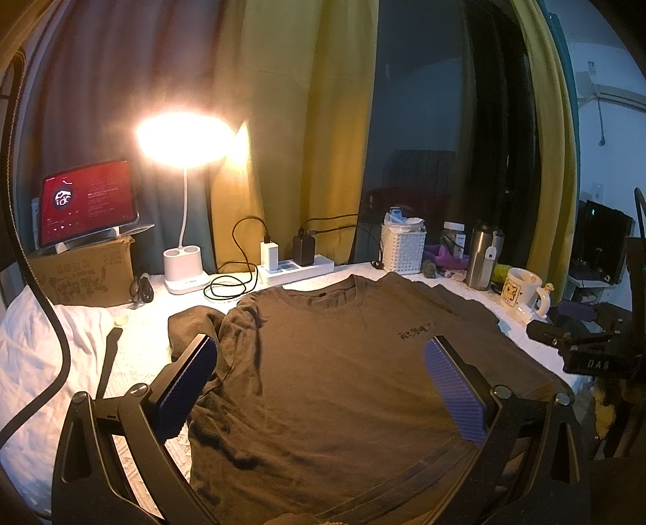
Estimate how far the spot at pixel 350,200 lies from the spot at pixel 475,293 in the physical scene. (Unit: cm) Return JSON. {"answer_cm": 38.6}
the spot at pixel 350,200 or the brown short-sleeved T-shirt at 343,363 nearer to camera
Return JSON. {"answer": "brown short-sleeved T-shirt at 343,363"}
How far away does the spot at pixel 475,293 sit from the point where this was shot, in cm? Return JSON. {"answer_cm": 52.9}
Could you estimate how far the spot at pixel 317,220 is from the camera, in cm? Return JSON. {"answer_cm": 60.9}
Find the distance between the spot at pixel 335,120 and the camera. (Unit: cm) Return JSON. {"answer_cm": 48.3}
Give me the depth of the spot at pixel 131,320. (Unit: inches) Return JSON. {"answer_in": 13.6}
